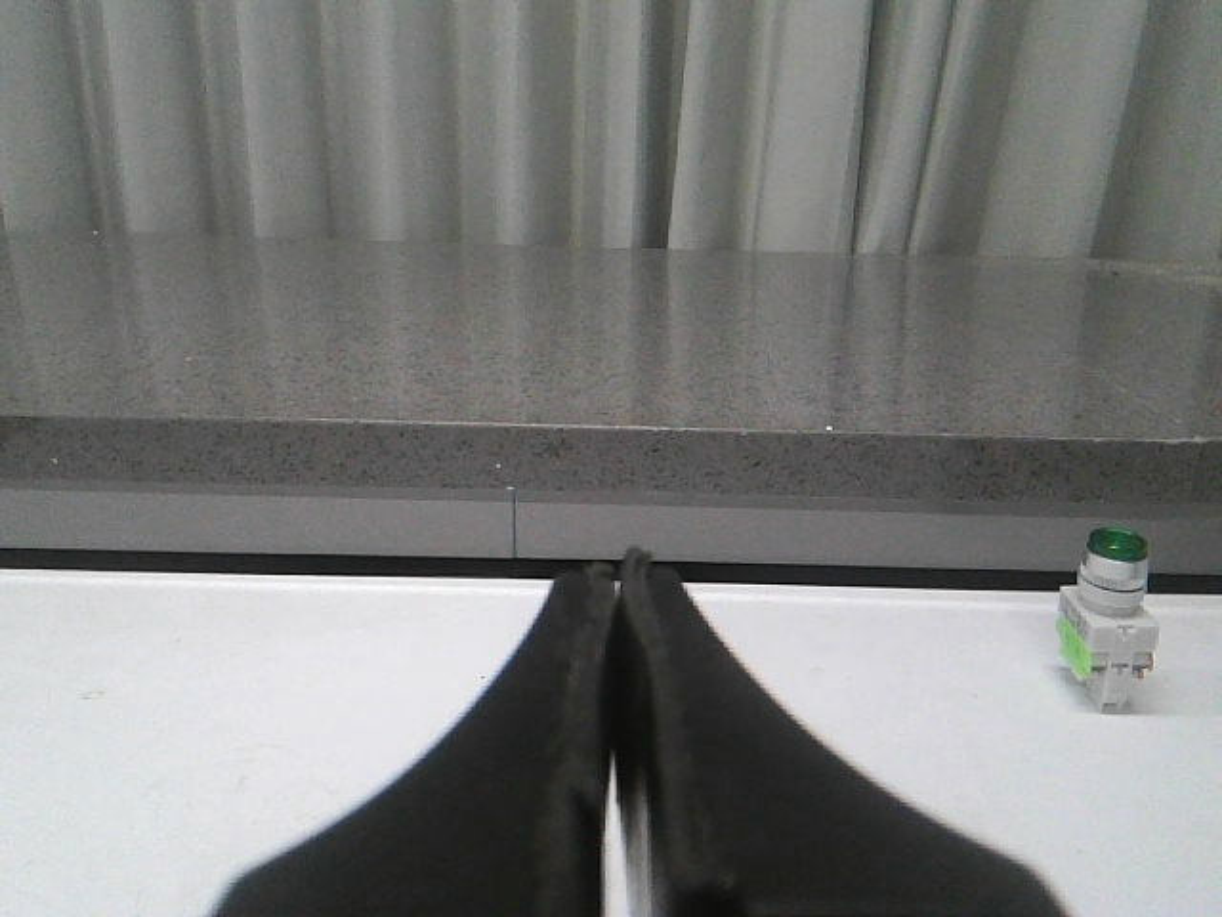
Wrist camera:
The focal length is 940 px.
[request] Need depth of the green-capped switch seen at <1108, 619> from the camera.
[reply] 42.5cm
